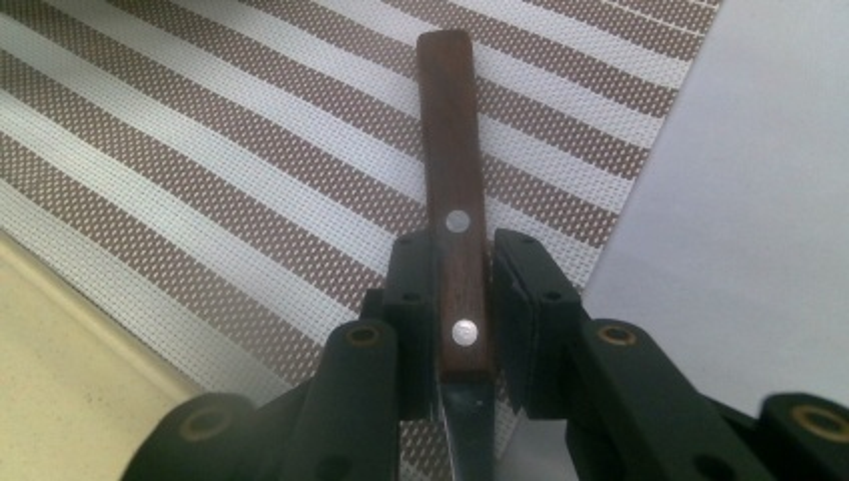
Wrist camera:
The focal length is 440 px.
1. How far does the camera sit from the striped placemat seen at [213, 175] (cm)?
12.7cm
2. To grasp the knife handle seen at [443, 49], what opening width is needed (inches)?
0.4in
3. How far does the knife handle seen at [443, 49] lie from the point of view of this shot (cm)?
10.3cm
